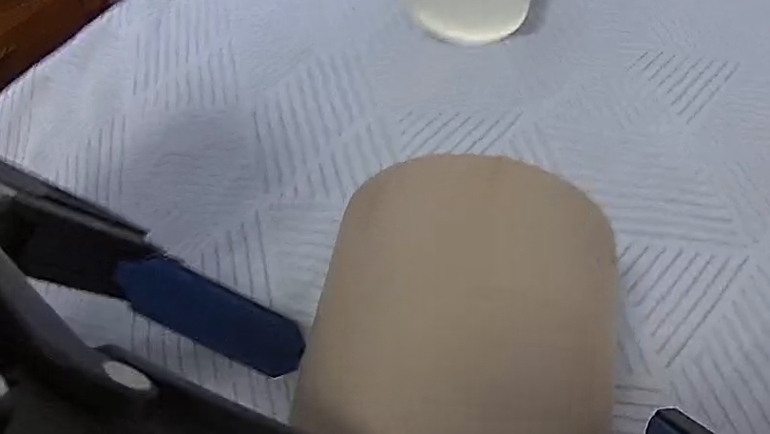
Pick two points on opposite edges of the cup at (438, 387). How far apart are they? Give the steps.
Real size: about 6.3 cm
Endpoints: (296, 382), (615, 394)
Apparent size = sqrt((615 - 296)^2 + (394 - 382)^2) = 319 px
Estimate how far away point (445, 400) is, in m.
0.118
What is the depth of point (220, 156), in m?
0.273
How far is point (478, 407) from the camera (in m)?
0.117
